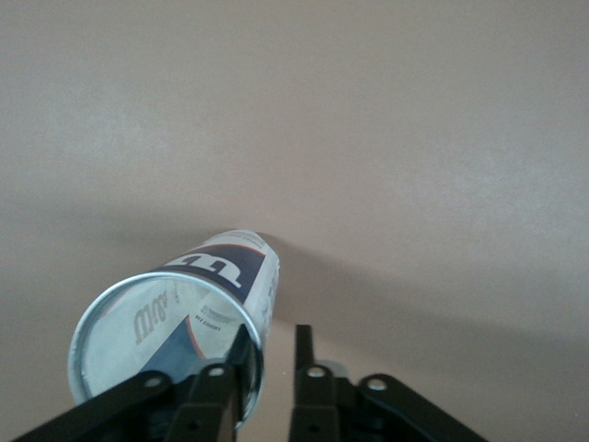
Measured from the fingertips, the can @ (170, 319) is 73 millimeters away.
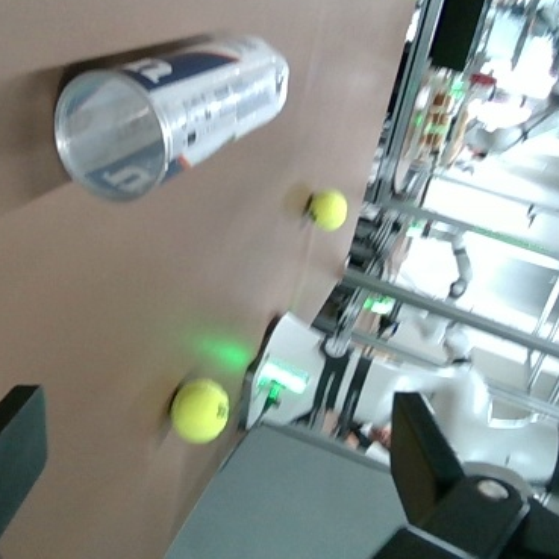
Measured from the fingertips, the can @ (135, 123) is 204 millimeters away.
